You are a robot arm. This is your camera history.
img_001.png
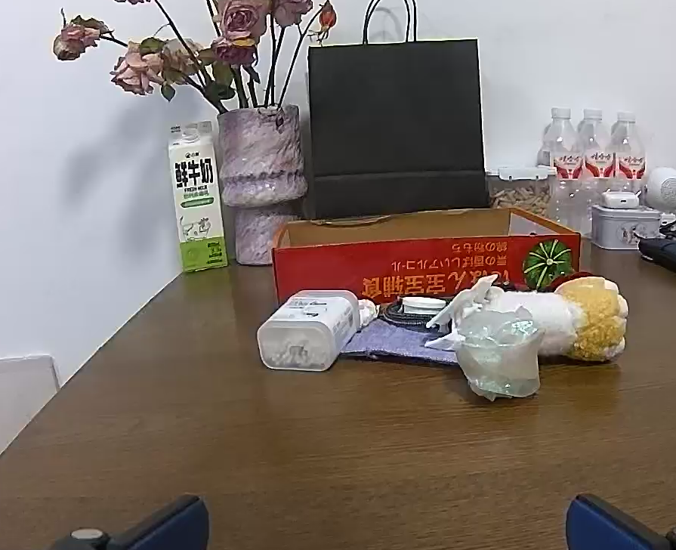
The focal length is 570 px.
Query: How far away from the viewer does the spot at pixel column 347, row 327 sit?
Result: 46.4 cm
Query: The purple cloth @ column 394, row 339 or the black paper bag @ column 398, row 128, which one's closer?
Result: the purple cloth
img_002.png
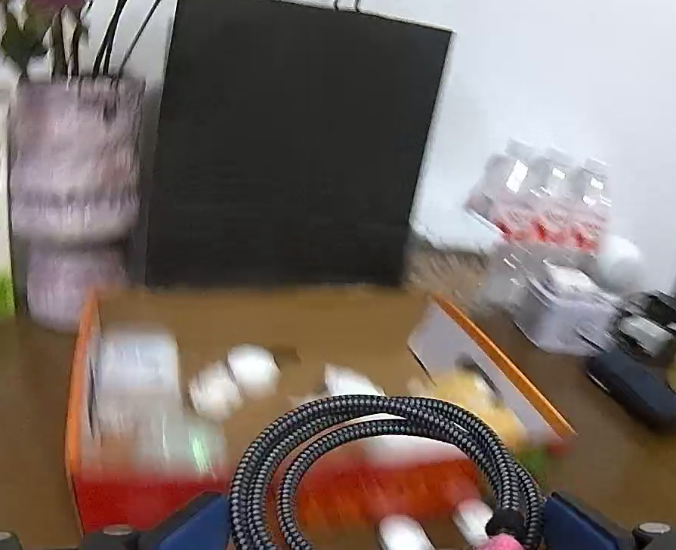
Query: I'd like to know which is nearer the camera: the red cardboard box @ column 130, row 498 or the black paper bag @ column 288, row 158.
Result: the red cardboard box
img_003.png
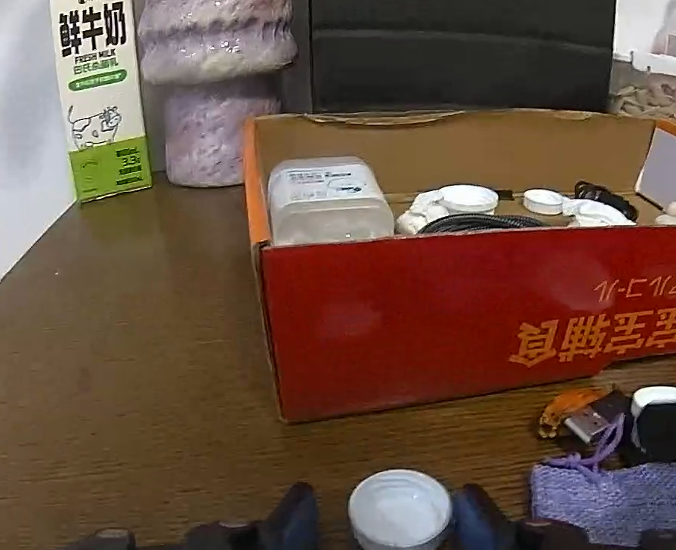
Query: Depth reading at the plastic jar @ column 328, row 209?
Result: 28.9 cm
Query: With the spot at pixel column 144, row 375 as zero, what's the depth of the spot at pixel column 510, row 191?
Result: 17.4 cm
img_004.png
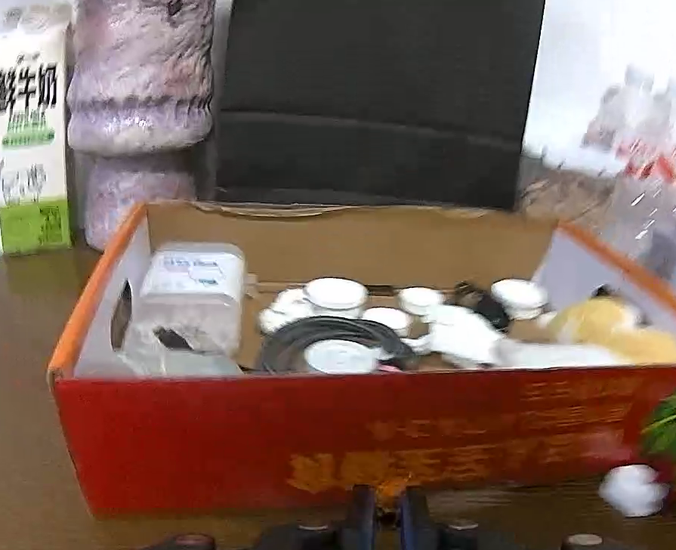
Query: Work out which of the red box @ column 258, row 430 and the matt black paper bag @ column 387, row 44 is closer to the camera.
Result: the red box
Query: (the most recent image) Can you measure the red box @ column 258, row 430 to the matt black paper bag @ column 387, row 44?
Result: 33.6 cm
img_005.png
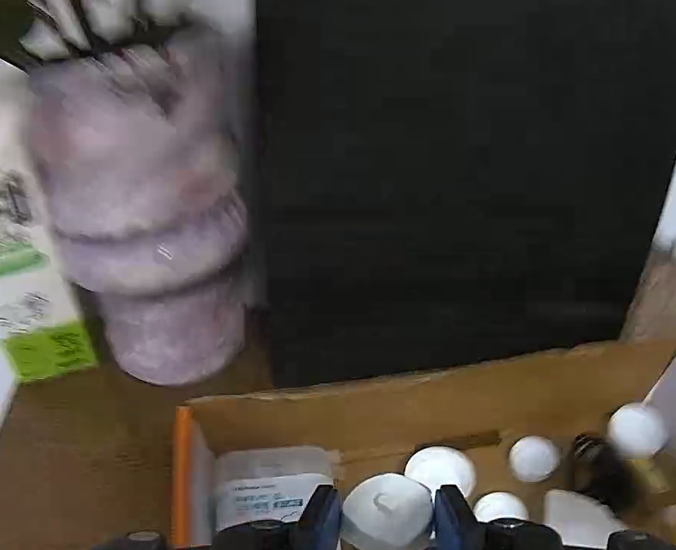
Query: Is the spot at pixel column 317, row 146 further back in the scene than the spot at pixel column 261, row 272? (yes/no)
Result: no
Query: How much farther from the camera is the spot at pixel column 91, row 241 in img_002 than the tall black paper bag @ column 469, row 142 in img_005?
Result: 18.9 cm
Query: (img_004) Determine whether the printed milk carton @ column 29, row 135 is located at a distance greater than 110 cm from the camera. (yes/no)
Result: no
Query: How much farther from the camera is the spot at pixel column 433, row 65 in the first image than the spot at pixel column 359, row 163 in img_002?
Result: 25.4 cm
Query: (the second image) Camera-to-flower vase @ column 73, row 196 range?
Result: 45.4 cm
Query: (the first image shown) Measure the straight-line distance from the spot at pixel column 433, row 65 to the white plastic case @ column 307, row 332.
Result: 50.9 cm
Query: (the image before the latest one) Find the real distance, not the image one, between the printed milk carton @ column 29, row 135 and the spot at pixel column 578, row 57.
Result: 53.5 cm
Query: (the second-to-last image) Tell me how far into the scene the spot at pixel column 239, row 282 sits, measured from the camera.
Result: 33.8 cm
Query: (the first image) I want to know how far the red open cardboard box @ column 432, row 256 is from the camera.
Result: 55.6 cm
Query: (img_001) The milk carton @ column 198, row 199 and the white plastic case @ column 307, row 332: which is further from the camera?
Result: the milk carton
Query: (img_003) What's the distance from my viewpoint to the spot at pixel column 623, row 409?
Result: 17.0 cm
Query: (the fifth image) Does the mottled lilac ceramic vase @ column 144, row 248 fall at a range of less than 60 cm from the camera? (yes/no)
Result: yes
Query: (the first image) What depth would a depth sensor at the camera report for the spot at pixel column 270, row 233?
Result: 83.6 cm
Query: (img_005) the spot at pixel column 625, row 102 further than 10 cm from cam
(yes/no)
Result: yes
